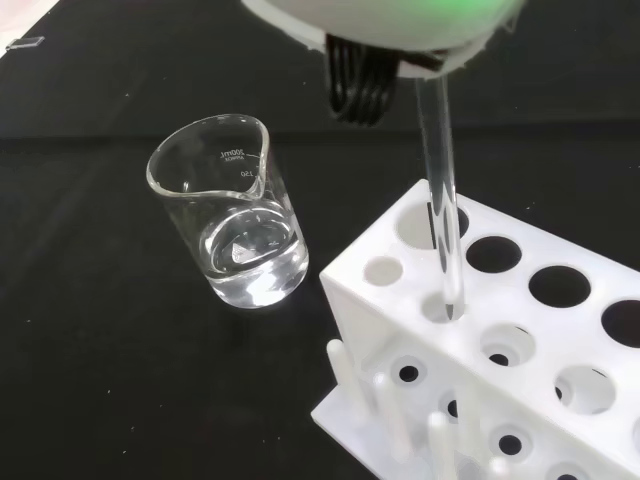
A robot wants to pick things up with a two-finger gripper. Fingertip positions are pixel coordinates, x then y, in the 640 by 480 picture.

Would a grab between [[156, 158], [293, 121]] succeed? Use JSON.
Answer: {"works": false, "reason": "misses"}

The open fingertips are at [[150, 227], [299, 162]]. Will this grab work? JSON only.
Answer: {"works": true}

